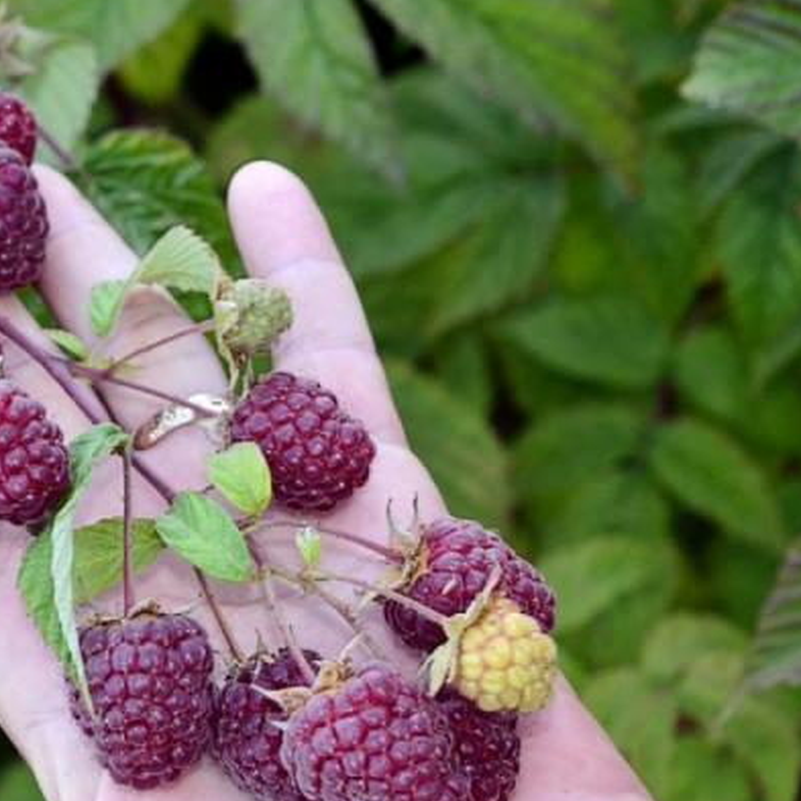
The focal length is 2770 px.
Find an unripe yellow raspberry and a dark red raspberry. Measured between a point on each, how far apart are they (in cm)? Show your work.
Unripe yellow raspberry: at (504, 661), depth ≈ 42.1 cm
Dark red raspberry: at (380, 759), depth ≈ 40.7 cm
Difference in the image plane ≈ 2.4 cm
Depth difference = 42.1 - 40.7 = 1.4 cm
Distance = √(difference in the image plane² + depth difference²) = √(2.4² + 1.4²) = 2.8 cm
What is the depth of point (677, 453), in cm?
60.0
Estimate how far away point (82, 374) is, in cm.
46.1
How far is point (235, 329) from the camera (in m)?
0.455
